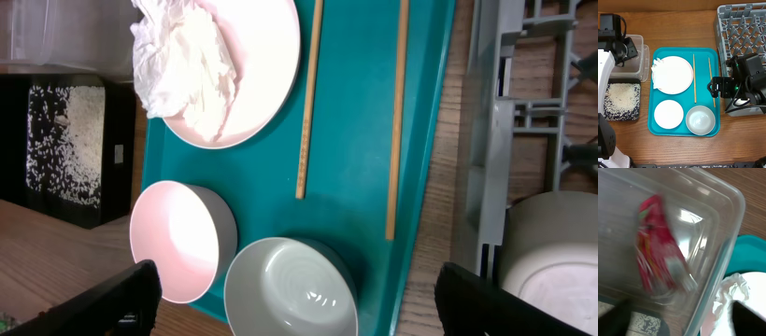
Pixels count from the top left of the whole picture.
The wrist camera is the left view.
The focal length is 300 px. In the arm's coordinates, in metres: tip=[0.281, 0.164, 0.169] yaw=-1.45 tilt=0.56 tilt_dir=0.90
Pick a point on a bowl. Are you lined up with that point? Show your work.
Bowl: at (291, 289)
Going straight down, the gripper lands at: (380, 201)
Offset right in the image ≈ -0.081 m
Offset up in the image ≈ -0.090 m
Image right, in the arm's axes = (cos(yaw), sin(yaw)) = (cos(-1.45), sin(-1.45)) = (0.121, -0.993)
Image up, in the arm's axes = (-sin(yaw), cos(yaw)) = (0.993, 0.121)
Move = offset right × image right + offset up × image up = -0.081 × (0.121, -0.993) + (-0.090) × (0.993, 0.121) = (-0.099, 0.070) m
Target = tip + move = (0.281, 0.164) + (-0.099, 0.070) = (0.182, 0.234) m
Distance to move = √((-0.099)² + 0.070²) = 0.121 m
Lined up (within 0.02 m)? 0.121 ≥ 0.02, so no
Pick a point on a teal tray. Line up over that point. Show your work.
Teal tray: at (355, 121)
Going straight down, the gripper lands at: (380, 201)
Offset right in the image ≈ -0.022 m
Offset up in the image ≈ 0.067 m
Image right, in the arm's axes = (cos(yaw), sin(yaw)) = (cos(-1.45), sin(-1.45)) = (0.121, -0.993)
Image up, in the arm's axes = (-sin(yaw), cos(yaw)) = (0.993, 0.121)
Move = offset right × image right + offset up × image up = -0.022 × (0.121, -0.993) + 0.067 × (0.993, 0.121) = (0.064, 0.030) m
Target = tip + move = (0.281, 0.164) + (0.064, 0.030) = (0.345, 0.194) m
Distance to move = √(0.064² + 0.030²) = 0.071 m
Already lined up (within 0.02 m)? 0.071 ≥ 0.02, so no
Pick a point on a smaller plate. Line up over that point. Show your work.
Smaller plate: at (265, 65)
Going straight down, the gripper lands at: (380, 201)
Offset right in the image ≈ -0.109 m
Offset up in the image ≈ 0.124 m
Image right, in the arm's axes = (cos(yaw), sin(yaw)) = (cos(-1.45), sin(-1.45)) = (0.121, -0.993)
Image up, in the arm's axes = (-sin(yaw), cos(yaw)) = (0.993, 0.121)
Move = offset right × image right + offset up × image up = -0.109 × (0.121, -0.993) + 0.124 × (0.993, 0.121) = (0.110, 0.123) m
Target = tip + move = (0.281, 0.164) + (0.110, 0.123) = (0.391, 0.287) m
Distance to move = √(0.110² + 0.123²) = 0.165 m
Already lined up (within 0.02 m)? 0.165 ≥ 0.02, so no
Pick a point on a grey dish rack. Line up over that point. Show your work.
Grey dish rack: at (505, 121)
Going straight down, the gripper lands at: (380, 201)
Offset right in the image ≈ 0.068 m
Offset up in the image ≈ 0.054 m
Image right, in the arm's axes = (cos(yaw), sin(yaw)) = (cos(-1.45), sin(-1.45)) = (0.121, -0.993)
Image up, in the arm's axes = (-sin(yaw), cos(yaw)) = (0.993, 0.121)
Move = offset right × image right + offset up × image up = 0.068 × (0.121, -0.993) + 0.054 × (0.993, 0.121) = (0.062, -0.061) m
Target = tip + move = (0.281, 0.164) + (0.062, -0.061) = (0.343, 0.103) m
Distance to move = √(0.062² + (-0.061)²) = 0.087 m
Already lined up (within 0.02 m)? 0.087 ≥ 0.02, so no
